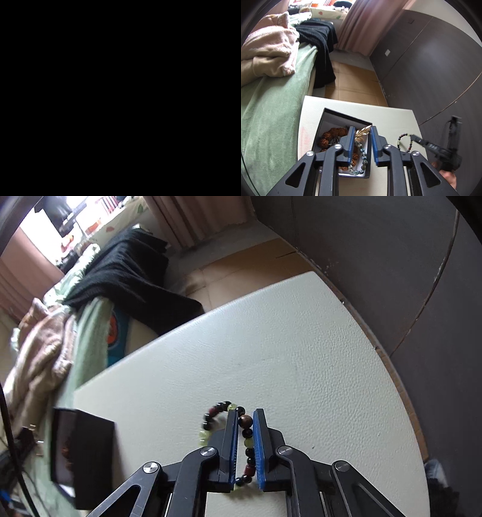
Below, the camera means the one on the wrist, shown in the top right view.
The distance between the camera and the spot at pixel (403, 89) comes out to 874mm.
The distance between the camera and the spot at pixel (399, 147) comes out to 260mm.
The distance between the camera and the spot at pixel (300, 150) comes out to 144mm.
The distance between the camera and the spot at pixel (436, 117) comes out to 529mm.
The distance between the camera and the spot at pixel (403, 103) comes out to 852mm.
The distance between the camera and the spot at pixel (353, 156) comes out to 162mm.
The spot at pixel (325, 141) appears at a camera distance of 151mm.
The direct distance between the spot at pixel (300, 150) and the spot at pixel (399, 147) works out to 278mm.
